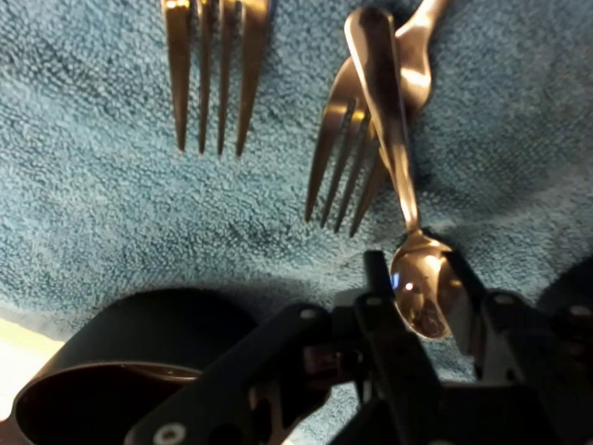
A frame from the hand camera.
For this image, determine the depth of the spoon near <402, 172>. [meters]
0.148 m

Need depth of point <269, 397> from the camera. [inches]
3.9 in

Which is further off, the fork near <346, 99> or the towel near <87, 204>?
The towel

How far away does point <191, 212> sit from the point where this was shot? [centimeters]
17.1 cm

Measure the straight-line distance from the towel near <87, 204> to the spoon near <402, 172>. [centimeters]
11.3 cm

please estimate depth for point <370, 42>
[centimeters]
12.7 cm

